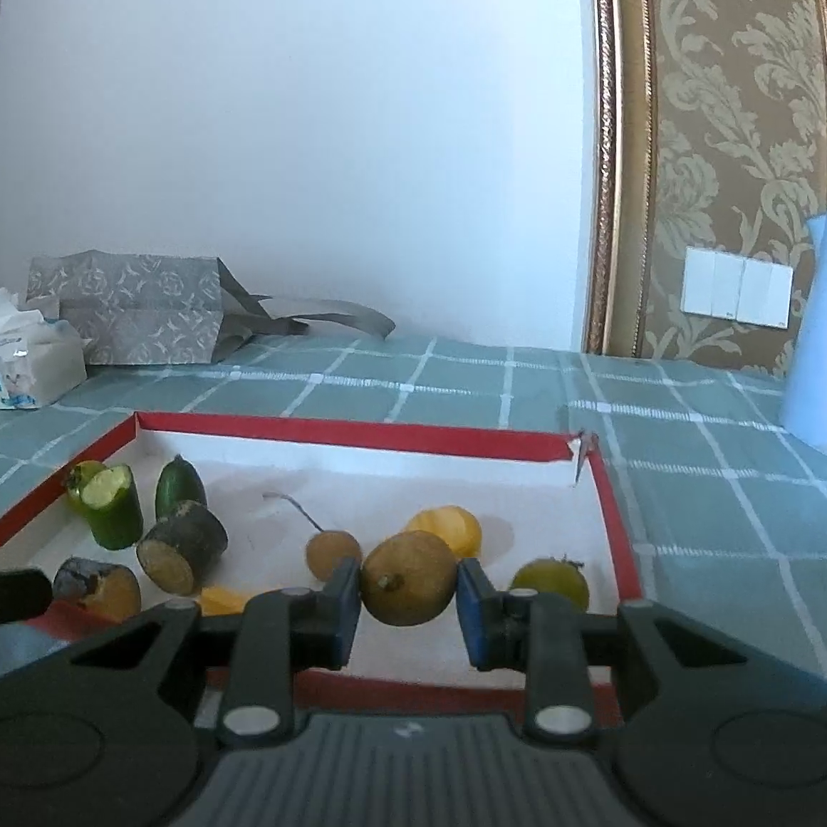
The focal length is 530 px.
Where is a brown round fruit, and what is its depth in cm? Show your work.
Pixel: (409, 573)
Edge pixels: (408, 531), (408, 625)
Span in pixels = 625 - 531 = 94 px
Real span ≈ 2.6 cm
Depth = focal length · real span / span in pixels = 530 · 2.6 / 94 = 14.7 cm
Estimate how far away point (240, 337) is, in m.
0.61
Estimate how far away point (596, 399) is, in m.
0.48
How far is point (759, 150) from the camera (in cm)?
52.0
